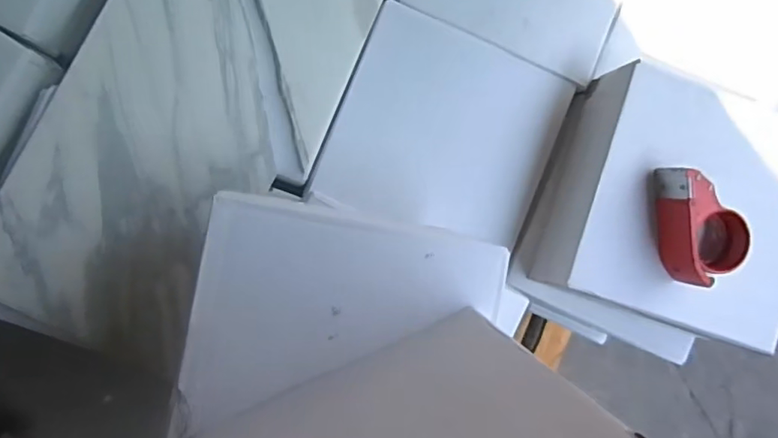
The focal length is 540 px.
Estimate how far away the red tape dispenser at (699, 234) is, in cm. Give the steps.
Opposite edges: (699, 171), (700, 287)
Physical size ~ 14.5 cm
Apparent size = sqrt((700 - 699)**2 + (287 - 171)**2) = 116 px
Distance from the camera = focal length * physical size / apparent size = 540 * 14.5 / 116 = 67.5 cm
